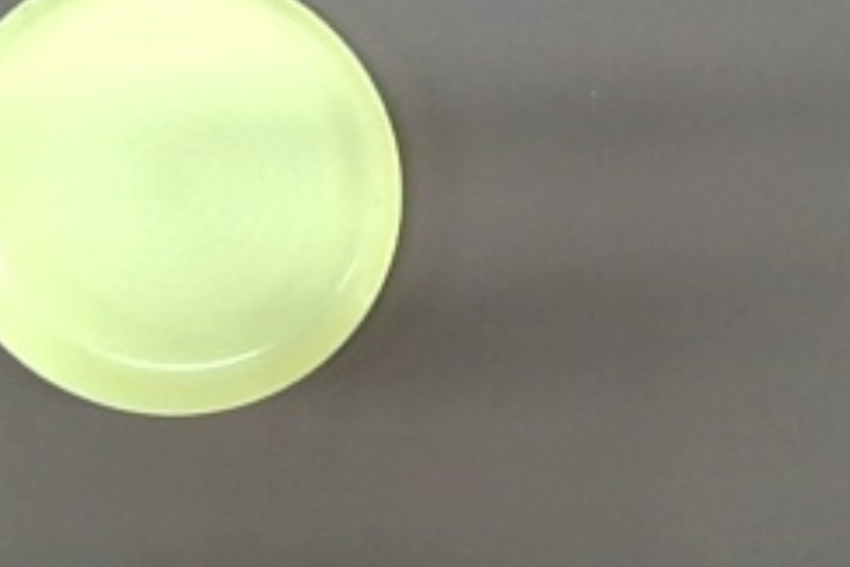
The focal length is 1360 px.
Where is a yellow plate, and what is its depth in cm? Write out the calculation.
Position in the image: (166, 176)
Opposite edges: (2, 21), (331, 351)
Apparent size = sqrt((331 - 2)^2 + (351 - 21)^2) = 466 px
True size ≈ 18.3 cm
Depth = focal length * true size / apparent size = 1360 * 18.3 / 466 = 53.4 cm
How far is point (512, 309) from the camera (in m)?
0.56
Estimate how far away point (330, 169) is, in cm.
54.2
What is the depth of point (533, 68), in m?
0.54
